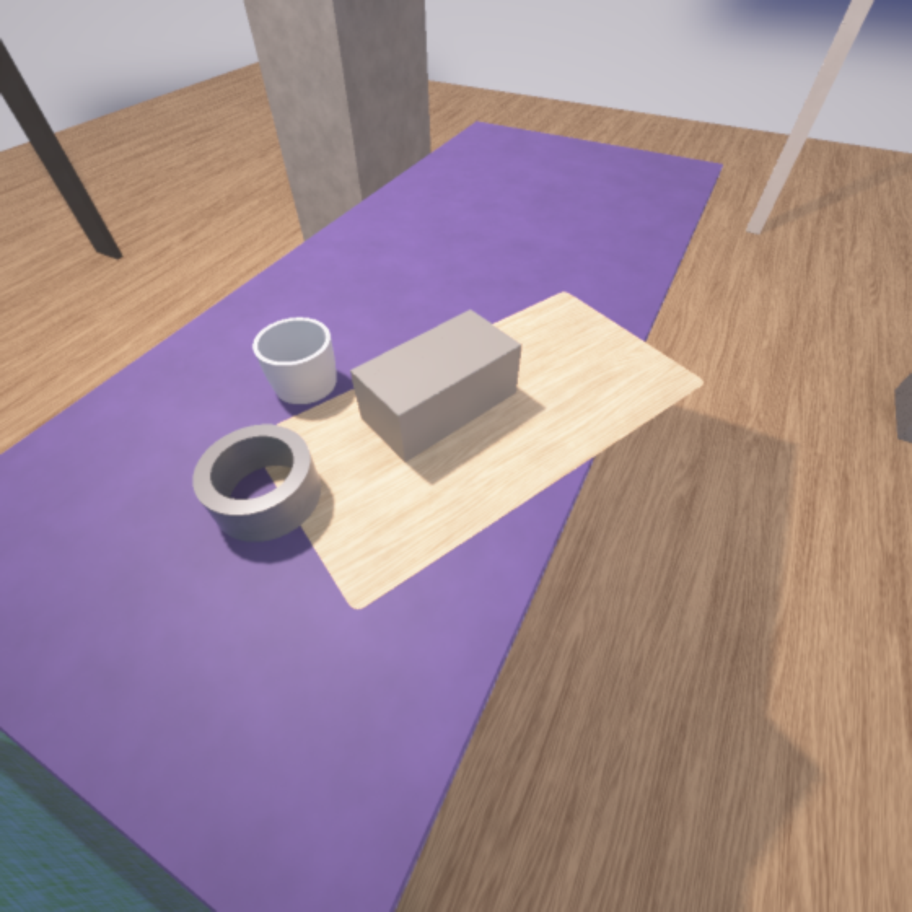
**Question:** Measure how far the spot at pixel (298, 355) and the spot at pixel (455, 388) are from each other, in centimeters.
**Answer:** 23.3

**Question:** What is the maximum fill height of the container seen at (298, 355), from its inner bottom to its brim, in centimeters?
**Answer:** 5.6

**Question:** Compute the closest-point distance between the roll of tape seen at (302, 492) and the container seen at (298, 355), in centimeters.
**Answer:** 7.3

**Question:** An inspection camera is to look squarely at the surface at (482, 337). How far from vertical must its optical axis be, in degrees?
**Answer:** 0

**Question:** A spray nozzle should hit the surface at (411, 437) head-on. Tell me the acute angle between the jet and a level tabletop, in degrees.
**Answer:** 0

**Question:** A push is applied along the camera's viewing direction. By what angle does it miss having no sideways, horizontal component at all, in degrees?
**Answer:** 39

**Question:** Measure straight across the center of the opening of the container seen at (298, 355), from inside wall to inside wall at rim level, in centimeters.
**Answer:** 7.6

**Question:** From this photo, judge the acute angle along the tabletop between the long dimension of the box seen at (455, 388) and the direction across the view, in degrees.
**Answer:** 40

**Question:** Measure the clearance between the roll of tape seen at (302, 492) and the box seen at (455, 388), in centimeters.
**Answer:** 7.7

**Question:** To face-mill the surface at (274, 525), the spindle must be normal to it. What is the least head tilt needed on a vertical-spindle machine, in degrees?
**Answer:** 90

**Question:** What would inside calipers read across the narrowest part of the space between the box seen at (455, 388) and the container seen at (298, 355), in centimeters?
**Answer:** 5.5

